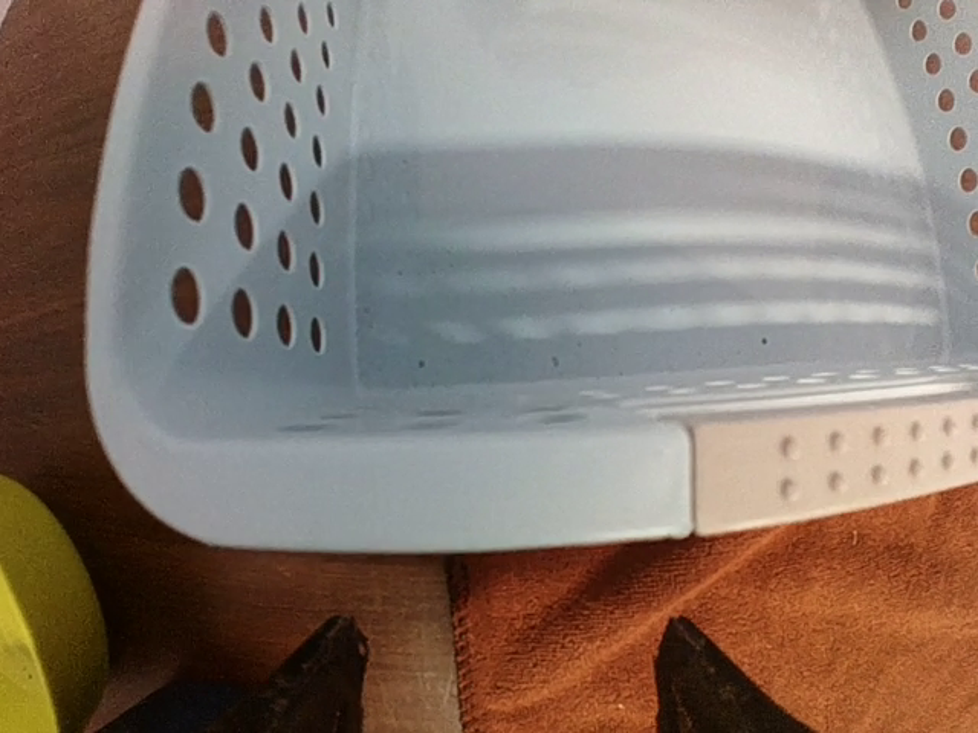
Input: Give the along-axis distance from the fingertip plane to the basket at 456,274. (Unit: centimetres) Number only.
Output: 6.8
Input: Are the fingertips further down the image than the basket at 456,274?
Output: yes
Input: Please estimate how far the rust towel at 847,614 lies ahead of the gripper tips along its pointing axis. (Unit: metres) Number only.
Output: 0.025
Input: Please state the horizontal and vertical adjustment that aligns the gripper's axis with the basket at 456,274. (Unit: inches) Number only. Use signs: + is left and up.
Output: [+0.5, +2.3]
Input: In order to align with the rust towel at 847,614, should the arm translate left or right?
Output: right
